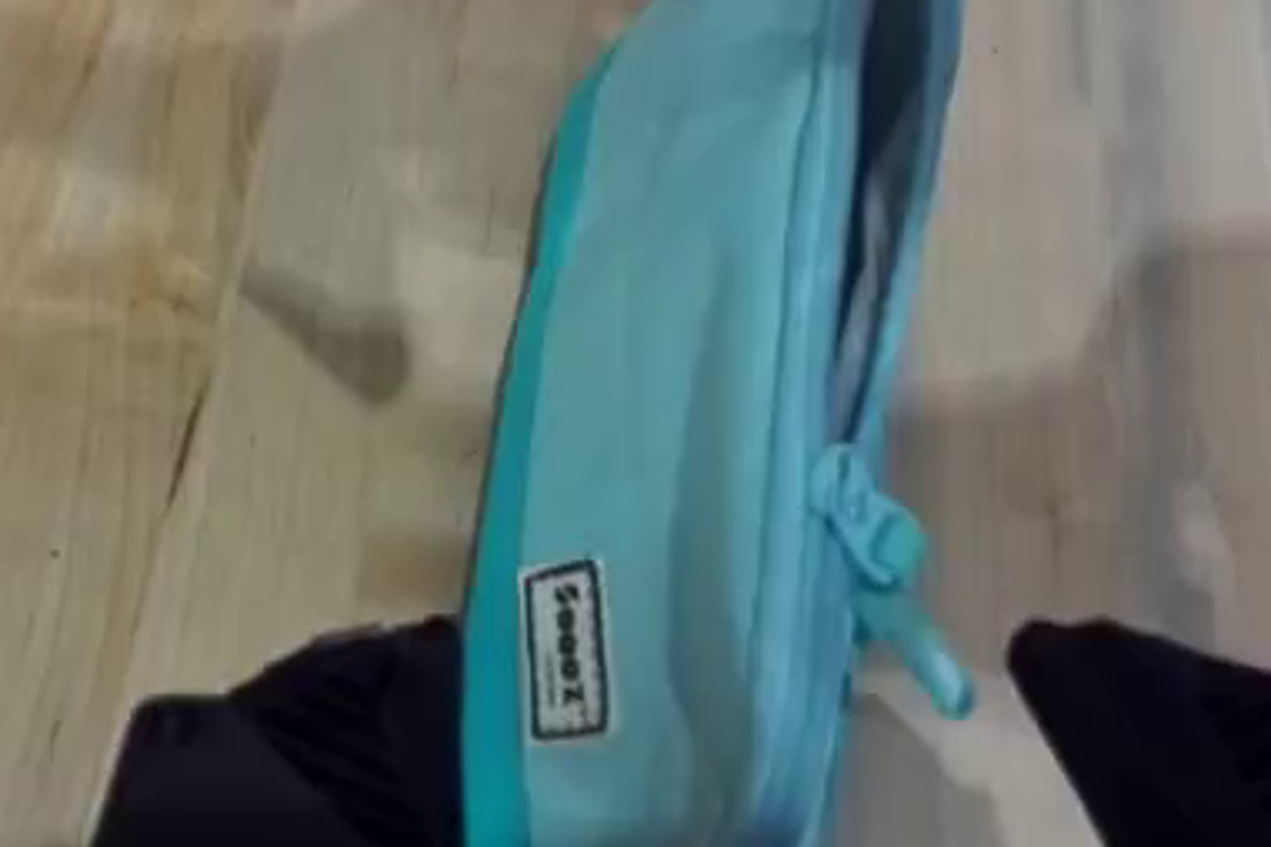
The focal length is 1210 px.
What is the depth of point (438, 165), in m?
0.316
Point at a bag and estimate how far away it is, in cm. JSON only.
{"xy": [725, 448], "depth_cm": 20.1}
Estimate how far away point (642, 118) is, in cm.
25.6
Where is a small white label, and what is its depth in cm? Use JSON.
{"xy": [558, 645], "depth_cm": 22.3}
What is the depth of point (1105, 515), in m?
0.302
